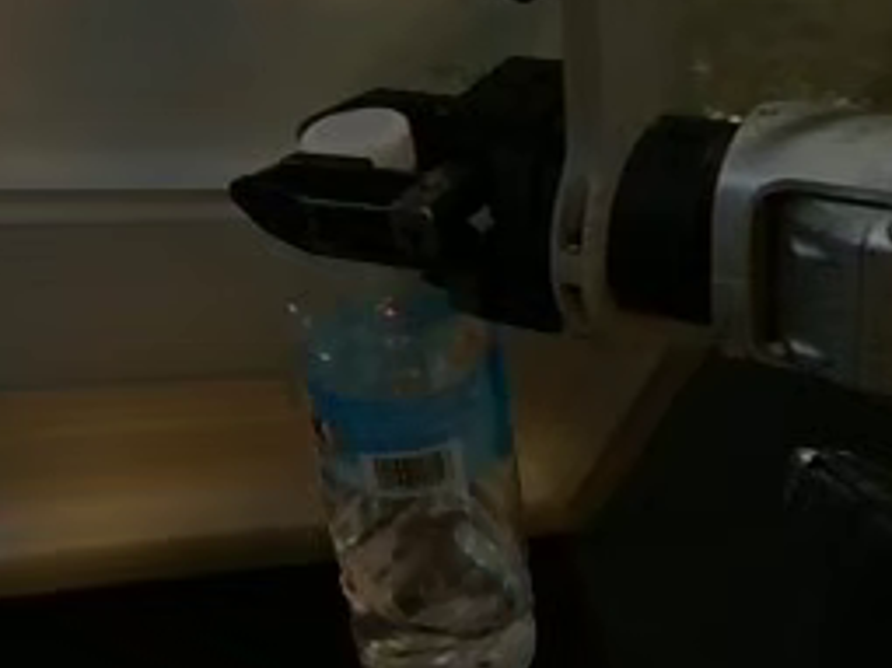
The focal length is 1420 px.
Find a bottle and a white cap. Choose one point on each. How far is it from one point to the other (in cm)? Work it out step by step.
Bottle: pixel (400, 368), depth ~ 41.9 cm
White cap: pixel (376, 134), depth ~ 39.1 cm
Offset across the image ~ 6.6 cm
Depth offset = 41.9 - 39.1 = 2.8 cm
Distance = sqrt(offset across the image**2 + depth offset**2) = sqrt(6.6**2 + 2.8**2) = 7.2 cm
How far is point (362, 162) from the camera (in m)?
0.38
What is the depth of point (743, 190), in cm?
31.8
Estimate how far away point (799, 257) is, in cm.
31.7
